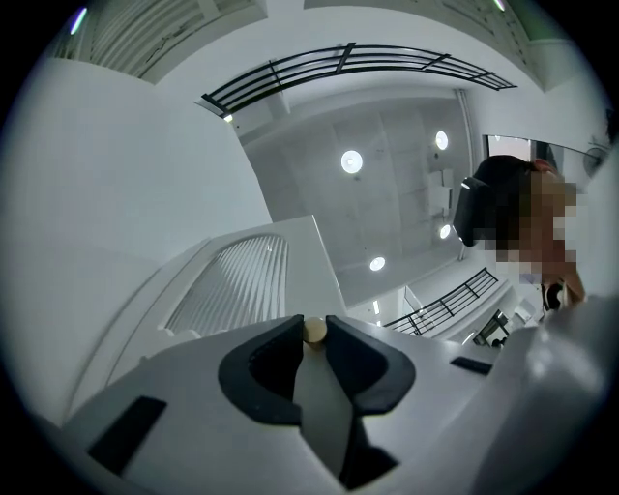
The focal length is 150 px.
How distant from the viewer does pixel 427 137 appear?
3.394 metres

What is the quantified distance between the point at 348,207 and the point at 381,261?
2.015 meters

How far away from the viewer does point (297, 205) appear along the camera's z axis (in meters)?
4.567

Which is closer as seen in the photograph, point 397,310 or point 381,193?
point 381,193

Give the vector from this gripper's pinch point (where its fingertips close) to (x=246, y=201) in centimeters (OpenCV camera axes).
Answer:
(-62.6, -48.1, 119.1)

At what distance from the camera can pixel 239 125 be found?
3295 mm

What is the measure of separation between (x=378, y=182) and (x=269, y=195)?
3.483 meters

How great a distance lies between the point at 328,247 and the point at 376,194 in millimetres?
2429

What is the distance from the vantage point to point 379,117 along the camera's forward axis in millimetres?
3210

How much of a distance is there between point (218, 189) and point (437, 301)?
247.66 inches

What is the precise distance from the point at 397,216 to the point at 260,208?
4743 mm

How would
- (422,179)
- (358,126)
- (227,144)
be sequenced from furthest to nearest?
1. (422,179)
2. (358,126)
3. (227,144)

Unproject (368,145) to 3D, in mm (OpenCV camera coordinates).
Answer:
(1709, -2971, 3649)

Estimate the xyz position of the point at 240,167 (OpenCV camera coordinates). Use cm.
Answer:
(-77.0, -86.0, 140.1)

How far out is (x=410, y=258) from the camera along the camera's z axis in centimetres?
543.8

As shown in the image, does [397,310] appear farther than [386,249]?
Yes

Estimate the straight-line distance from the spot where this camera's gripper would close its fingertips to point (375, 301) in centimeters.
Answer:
713.8

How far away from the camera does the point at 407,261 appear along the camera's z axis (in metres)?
5.443

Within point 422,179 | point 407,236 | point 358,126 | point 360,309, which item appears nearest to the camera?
point 358,126

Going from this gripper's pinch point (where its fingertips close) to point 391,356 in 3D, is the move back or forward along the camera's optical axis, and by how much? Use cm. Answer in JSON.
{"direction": "back", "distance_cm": 5.6}

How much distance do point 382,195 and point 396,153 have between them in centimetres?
143.2

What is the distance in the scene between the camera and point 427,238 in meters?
5.028

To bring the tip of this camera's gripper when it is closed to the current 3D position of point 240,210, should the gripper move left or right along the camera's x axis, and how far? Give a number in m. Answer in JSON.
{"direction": "left", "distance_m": 0.595}

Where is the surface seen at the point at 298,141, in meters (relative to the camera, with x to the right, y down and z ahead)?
(-0.350, -2.941, 3.593)

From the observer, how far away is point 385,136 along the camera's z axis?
3491 mm

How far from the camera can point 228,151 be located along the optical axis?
1.214m

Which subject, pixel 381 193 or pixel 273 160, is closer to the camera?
pixel 273 160
